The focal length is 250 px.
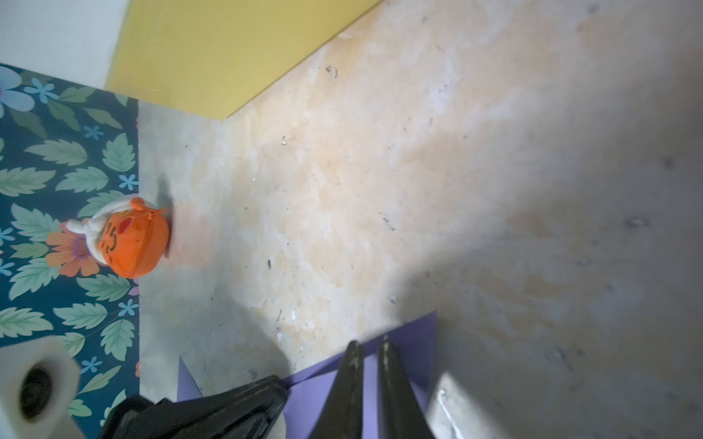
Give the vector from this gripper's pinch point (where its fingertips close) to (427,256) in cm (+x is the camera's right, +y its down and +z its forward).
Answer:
(2.6, -3.4, 0.6)

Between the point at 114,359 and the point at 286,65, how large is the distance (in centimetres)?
70.5

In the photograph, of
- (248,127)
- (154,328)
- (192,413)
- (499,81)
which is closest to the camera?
(499,81)

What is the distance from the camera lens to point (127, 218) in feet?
1.003

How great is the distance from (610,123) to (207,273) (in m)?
0.305

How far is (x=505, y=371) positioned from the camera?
8.4cm

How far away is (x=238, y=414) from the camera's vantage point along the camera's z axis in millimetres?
137

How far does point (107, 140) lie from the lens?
529mm

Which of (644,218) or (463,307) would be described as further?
(463,307)

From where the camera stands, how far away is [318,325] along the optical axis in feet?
0.470

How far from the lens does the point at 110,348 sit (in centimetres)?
51.5

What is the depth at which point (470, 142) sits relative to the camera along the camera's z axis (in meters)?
0.091

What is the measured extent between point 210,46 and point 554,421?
0.208 meters

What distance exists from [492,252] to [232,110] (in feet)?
0.704

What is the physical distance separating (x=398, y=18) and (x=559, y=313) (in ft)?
0.409

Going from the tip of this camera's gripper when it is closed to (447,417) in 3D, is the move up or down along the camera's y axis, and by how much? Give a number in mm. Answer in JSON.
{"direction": "down", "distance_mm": 23}

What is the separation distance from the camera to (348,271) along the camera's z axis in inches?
5.08

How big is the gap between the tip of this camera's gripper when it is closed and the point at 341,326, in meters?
0.039

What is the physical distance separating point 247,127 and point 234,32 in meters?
0.085

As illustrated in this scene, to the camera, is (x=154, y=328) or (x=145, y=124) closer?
(x=154, y=328)

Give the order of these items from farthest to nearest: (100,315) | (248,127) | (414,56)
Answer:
(100,315)
(248,127)
(414,56)

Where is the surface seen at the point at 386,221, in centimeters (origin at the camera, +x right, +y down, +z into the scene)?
(1.1, 0.3, 11.4)

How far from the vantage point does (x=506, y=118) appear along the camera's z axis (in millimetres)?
84

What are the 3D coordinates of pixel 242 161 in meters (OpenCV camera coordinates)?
(-0.101, -0.041, 0.207)

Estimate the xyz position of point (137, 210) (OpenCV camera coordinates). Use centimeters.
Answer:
(-29.0, -0.4, 31.6)

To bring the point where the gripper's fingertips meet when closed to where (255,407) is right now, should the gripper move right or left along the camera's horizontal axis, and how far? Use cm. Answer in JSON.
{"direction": "left", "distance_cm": 6.3}

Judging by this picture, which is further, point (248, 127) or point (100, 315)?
point (100, 315)
